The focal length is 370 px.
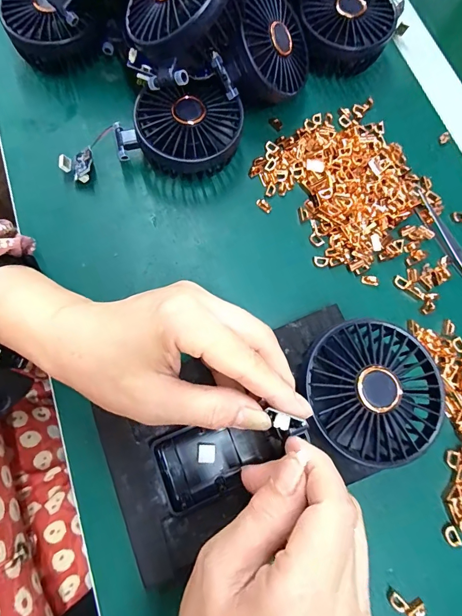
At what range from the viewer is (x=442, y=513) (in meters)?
0.285

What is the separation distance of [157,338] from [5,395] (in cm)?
11.9

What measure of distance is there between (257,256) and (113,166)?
14.9 cm

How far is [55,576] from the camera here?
0.903ft

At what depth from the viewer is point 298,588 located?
14.8 cm

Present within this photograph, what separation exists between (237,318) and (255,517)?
0.091m

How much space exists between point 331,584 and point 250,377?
3.27 inches

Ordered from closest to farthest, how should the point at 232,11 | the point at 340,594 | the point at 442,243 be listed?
the point at 340,594 < the point at 232,11 < the point at 442,243

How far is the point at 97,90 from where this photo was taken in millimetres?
328

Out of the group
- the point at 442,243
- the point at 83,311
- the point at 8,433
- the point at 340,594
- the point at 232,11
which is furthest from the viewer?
the point at 442,243

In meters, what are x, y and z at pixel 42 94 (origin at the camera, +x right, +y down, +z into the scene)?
(-0.179, -0.203, 0.324)

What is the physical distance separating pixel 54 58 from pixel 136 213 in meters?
0.171

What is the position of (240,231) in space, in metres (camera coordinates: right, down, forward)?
(0.007, -0.066, 0.312)

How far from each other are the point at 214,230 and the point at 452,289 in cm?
20.2

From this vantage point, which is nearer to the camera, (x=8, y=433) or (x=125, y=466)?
(x=125, y=466)

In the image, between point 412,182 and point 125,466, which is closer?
point 125,466

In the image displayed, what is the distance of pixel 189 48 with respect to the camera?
9.44 inches

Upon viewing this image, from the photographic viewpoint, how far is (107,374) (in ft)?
0.598

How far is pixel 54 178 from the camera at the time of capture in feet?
1.004

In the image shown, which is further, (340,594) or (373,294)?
(373,294)

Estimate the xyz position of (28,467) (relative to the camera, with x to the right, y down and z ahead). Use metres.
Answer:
(-0.155, 0.119, 0.284)

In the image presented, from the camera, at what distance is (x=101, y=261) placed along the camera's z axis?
0.293 metres

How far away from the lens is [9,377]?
22.6 centimetres
